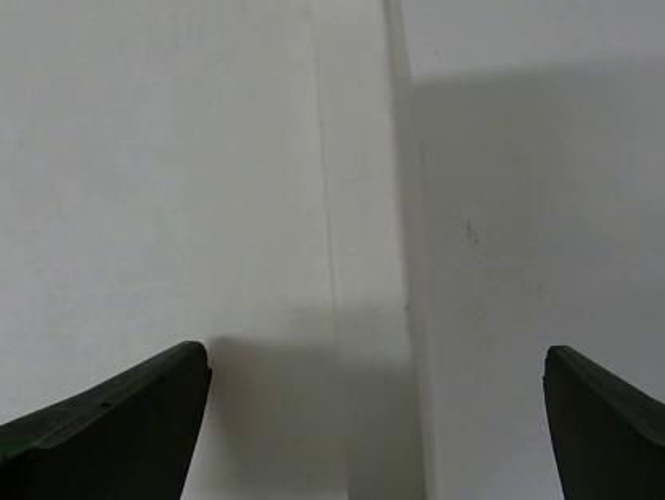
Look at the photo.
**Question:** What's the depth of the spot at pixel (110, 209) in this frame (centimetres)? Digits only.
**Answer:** 16.2

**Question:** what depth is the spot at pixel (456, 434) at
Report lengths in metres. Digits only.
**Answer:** 0.378

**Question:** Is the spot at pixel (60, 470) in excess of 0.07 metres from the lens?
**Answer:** Yes.

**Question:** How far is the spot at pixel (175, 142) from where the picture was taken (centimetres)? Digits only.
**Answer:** 16.0

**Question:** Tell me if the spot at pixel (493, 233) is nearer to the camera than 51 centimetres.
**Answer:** Yes.

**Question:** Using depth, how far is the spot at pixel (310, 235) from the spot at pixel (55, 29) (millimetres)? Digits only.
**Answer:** 84

